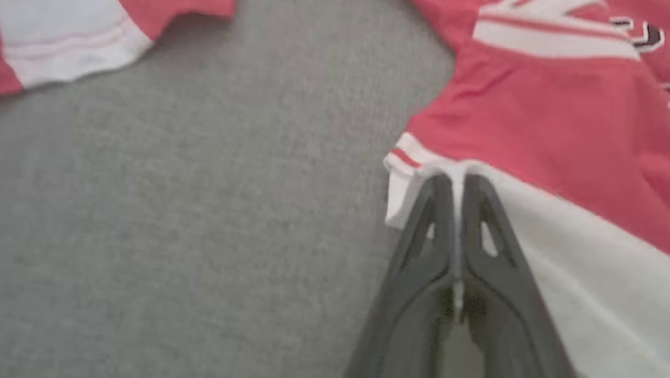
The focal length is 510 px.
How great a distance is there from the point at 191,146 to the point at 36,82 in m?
0.05

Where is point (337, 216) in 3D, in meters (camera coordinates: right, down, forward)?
(0.001, 0.009, 0.179)

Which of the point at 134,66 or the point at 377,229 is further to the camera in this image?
the point at 134,66

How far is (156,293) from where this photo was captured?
6.43 inches

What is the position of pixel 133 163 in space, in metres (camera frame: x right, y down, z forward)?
(-0.063, -0.009, 0.180)

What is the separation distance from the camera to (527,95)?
188 millimetres

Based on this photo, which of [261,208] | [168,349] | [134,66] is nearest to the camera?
[168,349]

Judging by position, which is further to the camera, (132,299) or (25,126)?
(25,126)

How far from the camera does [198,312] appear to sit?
0.16 meters

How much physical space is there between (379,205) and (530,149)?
61mm

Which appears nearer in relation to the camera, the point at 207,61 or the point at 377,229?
the point at 377,229

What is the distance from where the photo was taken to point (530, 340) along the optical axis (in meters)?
0.07

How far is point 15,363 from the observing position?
0.504 feet

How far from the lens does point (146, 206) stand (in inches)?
6.87

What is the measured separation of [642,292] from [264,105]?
0.463ft

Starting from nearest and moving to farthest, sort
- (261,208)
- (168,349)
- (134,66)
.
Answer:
1. (168,349)
2. (261,208)
3. (134,66)

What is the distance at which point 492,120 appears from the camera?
191mm

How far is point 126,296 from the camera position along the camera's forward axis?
0.533 feet

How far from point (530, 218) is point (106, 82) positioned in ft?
0.50

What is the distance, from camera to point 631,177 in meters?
0.17

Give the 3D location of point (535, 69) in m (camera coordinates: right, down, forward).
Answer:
(0.078, -0.047, 0.188)

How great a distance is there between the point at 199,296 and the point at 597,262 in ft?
0.37

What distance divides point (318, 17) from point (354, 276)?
0.12 m
